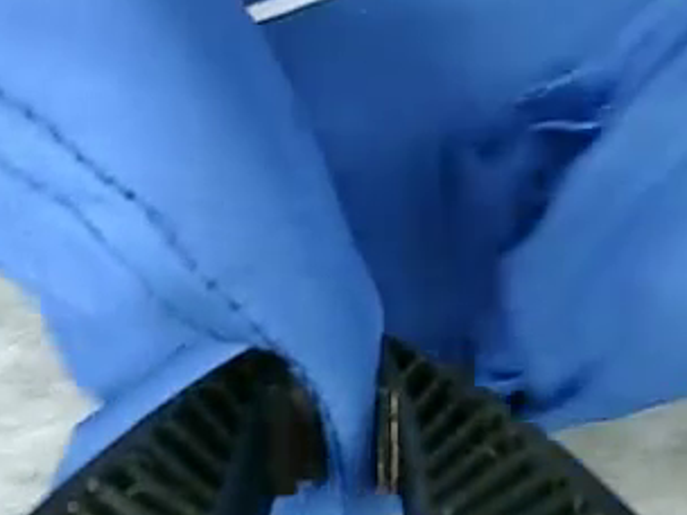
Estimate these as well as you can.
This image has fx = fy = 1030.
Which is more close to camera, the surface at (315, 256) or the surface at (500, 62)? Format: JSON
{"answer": "surface at (315, 256)"}
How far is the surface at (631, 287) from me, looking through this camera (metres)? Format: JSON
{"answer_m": 0.187}
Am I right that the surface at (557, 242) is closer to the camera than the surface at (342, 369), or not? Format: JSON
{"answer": false}
